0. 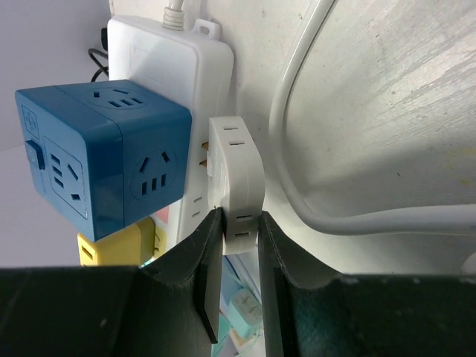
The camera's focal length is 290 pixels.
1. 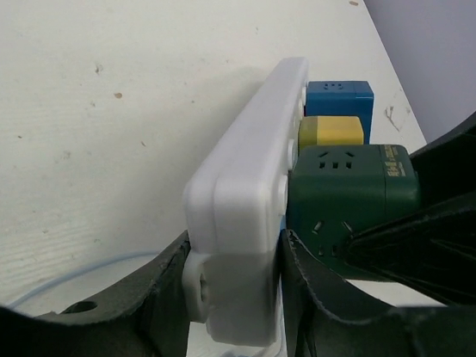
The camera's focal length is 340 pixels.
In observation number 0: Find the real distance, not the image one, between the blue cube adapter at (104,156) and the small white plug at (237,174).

about 56mm

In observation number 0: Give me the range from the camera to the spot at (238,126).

about 145mm

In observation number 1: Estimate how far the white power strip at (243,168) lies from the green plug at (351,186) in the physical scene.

about 56mm

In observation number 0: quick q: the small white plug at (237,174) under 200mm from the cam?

yes

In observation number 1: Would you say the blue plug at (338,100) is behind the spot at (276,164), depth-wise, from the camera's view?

yes

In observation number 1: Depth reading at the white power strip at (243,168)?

about 119mm

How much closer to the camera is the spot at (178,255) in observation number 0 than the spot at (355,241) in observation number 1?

56mm

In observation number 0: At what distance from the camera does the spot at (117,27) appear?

about 169mm

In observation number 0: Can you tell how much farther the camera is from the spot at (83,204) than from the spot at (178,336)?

about 70mm

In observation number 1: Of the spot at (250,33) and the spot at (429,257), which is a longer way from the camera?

the spot at (250,33)

